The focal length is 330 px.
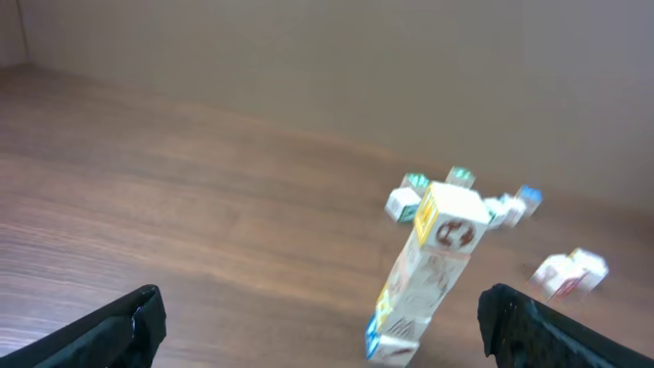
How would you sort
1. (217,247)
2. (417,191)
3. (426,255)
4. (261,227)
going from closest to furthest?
(426,255) < (217,247) < (261,227) < (417,191)

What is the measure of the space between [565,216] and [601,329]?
258mm

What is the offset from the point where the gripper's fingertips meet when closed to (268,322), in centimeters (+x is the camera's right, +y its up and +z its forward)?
(-4.7, -7.6, 16.9)

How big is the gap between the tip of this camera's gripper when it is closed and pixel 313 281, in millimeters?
224

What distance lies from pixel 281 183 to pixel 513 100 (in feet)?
1.383

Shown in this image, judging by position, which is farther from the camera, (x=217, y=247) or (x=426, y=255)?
(x=217, y=247)

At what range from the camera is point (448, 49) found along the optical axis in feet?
1.728

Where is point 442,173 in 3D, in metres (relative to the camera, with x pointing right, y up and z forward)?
(0.204, 0.021, 0.586)

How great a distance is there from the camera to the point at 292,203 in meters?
0.408

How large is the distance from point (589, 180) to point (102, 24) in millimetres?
919

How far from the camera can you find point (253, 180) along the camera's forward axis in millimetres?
429

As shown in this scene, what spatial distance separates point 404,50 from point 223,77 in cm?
31.0

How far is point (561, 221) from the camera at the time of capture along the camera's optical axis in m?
0.538

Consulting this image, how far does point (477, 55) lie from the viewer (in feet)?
1.733

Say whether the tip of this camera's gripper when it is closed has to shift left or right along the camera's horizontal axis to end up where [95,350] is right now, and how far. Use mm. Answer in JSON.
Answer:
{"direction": "left", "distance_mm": 47}

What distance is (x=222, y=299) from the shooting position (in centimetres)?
27.3

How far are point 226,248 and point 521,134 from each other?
0.544m

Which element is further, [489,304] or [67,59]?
[67,59]

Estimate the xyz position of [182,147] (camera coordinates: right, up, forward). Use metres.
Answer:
(-0.200, 0.051, 0.456)

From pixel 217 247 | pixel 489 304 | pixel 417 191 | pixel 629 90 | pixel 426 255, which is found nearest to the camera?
pixel 489 304

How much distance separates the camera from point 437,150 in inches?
24.49

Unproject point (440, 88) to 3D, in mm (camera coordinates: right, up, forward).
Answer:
(192, 163, 560)

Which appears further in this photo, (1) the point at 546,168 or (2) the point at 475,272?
(1) the point at 546,168

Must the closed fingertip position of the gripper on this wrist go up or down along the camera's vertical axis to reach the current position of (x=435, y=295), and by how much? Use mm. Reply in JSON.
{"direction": "down", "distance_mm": 40}

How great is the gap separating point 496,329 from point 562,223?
554 mm

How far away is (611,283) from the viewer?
0.422 metres

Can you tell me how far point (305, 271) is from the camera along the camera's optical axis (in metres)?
0.320
